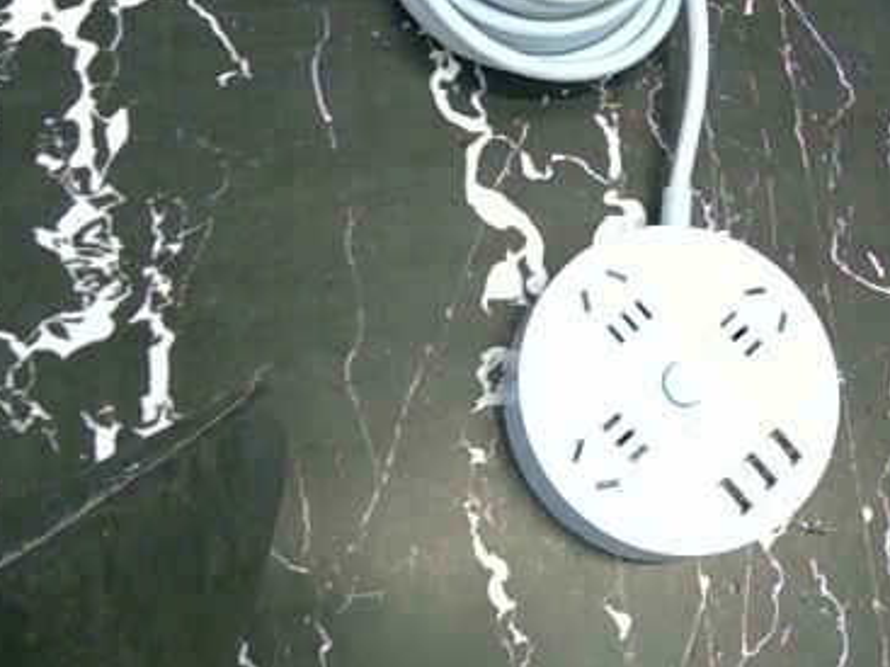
Operator: If the round white socket were slid straight up to the top edge of the photo, would it still be in the left half?
Robot: no
Operator: Swinging the camera to the right, is the round white socket lost from view earlier or later than the middle of the current shot?
Robot: later
